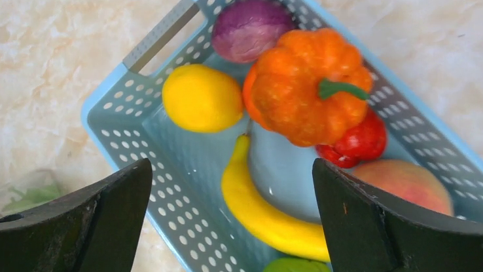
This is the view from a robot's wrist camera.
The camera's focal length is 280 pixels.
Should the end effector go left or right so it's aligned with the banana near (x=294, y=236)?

right

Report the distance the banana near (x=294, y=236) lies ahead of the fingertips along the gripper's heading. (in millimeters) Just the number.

5

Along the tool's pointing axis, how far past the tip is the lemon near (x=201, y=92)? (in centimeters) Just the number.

10.3

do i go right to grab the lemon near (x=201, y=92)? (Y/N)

N.

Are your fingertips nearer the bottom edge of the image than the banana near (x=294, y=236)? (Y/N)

N.

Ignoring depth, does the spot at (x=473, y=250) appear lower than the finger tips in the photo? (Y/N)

Y.

